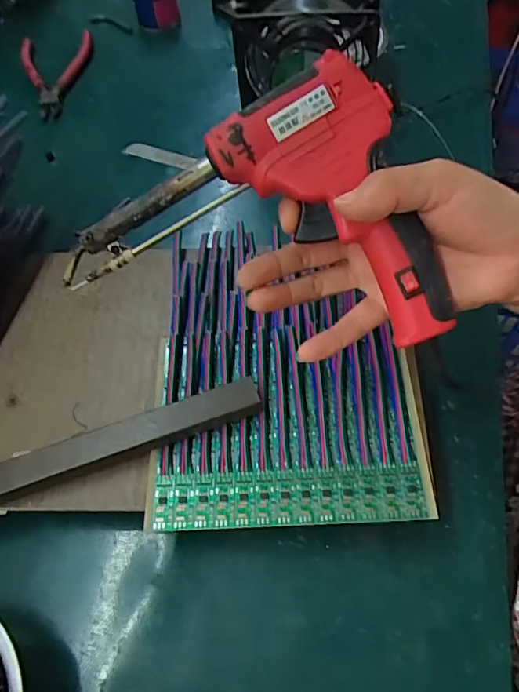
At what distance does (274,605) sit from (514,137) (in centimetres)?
123.8

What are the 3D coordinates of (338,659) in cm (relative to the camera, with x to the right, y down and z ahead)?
(4.3, 17.3, 28.3)

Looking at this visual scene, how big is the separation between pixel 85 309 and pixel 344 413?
0.204m

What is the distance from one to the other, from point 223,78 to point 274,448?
0.444 meters

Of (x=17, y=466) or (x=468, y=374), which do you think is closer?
(x=17, y=466)

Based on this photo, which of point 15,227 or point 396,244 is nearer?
point 396,244

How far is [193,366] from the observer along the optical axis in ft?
1.131

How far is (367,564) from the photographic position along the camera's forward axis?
306mm

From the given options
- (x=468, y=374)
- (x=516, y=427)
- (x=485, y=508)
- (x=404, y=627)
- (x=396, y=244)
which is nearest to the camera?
(x=396, y=244)

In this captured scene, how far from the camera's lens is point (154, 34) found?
623mm

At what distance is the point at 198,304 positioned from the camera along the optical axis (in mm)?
366

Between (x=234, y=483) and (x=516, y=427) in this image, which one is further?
(x=516, y=427)

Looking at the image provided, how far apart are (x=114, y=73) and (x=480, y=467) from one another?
1.835ft

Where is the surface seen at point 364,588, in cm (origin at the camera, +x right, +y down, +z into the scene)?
(6.2, 14.1, 29.9)

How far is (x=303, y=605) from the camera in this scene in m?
0.298

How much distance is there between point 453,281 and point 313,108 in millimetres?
116

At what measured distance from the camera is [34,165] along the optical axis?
0.503m

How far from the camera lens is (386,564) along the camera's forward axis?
0.305 meters

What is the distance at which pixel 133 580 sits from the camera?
31.2cm

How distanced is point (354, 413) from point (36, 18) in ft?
2.139

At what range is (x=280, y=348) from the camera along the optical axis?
347 millimetres

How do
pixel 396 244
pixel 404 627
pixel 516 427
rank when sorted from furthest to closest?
pixel 516 427 → pixel 404 627 → pixel 396 244

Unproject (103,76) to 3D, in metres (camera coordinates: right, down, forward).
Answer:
(-0.178, -0.308, 0.586)
